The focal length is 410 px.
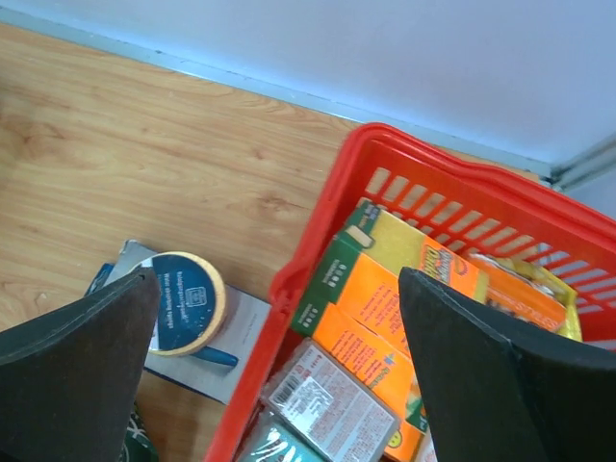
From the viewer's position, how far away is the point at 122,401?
0.114m

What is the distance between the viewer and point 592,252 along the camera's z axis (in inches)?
12.81

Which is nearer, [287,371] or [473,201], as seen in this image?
[473,201]

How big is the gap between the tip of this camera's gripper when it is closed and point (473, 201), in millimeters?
226

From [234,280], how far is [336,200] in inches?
9.90

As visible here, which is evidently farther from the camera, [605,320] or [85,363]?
[605,320]

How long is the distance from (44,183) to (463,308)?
0.523 m

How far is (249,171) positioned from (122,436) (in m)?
0.443

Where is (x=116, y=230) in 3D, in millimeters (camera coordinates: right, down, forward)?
(-229, -1, 480)

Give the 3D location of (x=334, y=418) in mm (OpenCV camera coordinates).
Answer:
(22, 162, 360)

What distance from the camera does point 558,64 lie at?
0.469 meters

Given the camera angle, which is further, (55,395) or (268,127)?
(268,127)

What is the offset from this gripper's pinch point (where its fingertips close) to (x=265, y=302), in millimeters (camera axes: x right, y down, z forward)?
(-32, 62, 309)

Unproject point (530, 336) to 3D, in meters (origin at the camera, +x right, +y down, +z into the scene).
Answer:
(0.045, 0.022, 0.087)

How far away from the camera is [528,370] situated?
7.5cm

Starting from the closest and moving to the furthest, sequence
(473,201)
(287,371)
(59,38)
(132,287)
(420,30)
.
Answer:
(132,287) < (473,201) < (287,371) < (420,30) < (59,38)

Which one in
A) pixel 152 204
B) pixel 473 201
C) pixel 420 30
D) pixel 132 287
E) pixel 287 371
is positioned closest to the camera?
pixel 132 287

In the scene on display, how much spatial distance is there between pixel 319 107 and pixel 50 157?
0.358m

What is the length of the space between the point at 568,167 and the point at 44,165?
724 millimetres

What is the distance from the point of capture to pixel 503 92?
1.730 feet

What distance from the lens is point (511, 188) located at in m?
0.309

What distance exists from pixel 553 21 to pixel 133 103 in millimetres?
488

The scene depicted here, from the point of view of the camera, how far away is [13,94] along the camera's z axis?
1.647ft

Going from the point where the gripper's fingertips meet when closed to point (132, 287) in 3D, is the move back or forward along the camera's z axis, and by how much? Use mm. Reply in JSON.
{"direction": "back", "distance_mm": 27}

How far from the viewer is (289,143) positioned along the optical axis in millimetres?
558

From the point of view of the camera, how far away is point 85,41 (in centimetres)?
55.2

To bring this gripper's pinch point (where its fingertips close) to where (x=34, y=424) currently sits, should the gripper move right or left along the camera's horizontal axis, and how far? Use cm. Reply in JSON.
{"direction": "left", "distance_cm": 3.5}
